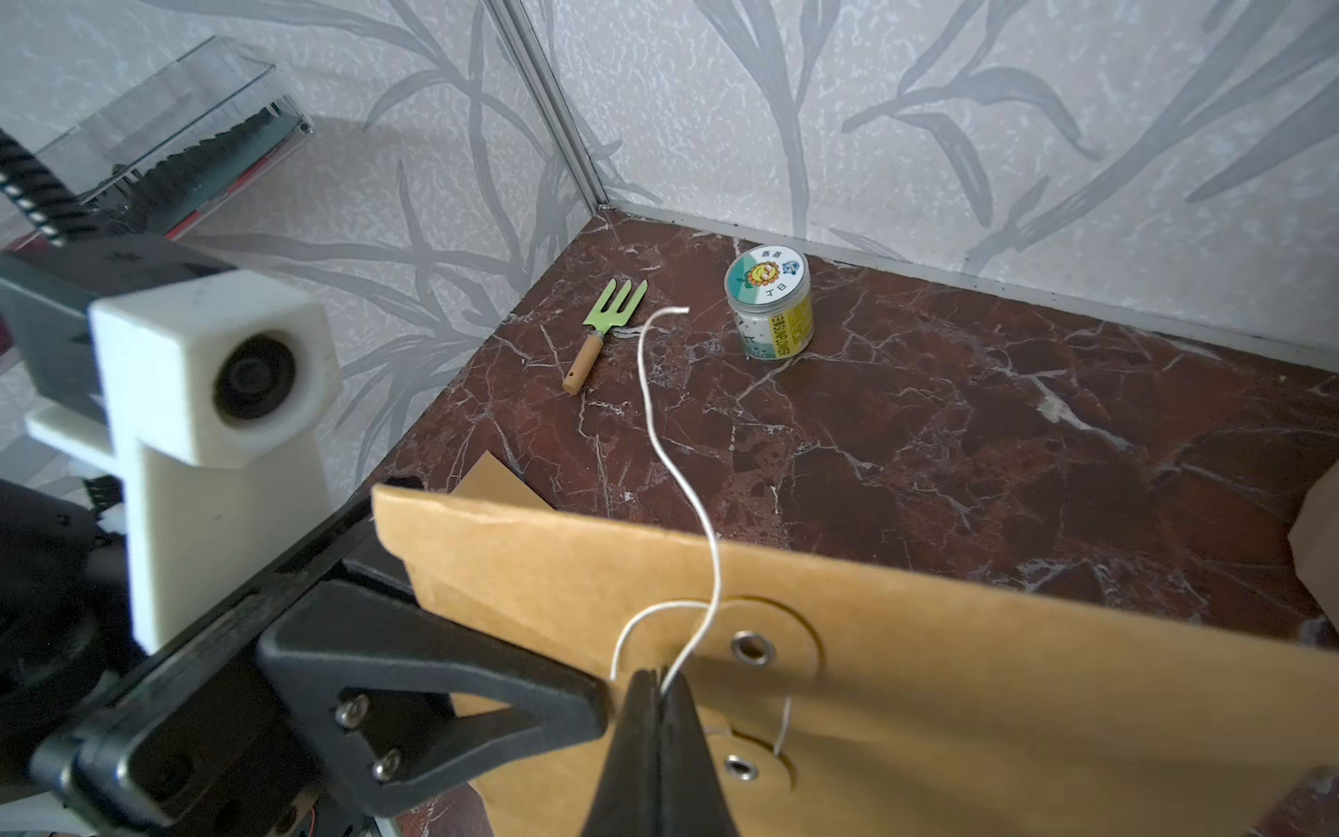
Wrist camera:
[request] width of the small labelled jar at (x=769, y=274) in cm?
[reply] Around 8 centimetres, I'd say.
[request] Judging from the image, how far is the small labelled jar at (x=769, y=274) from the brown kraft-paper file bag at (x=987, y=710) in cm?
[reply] Straight line: 44 centimetres.
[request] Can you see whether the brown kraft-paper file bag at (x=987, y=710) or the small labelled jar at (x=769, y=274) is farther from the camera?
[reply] It's the small labelled jar.
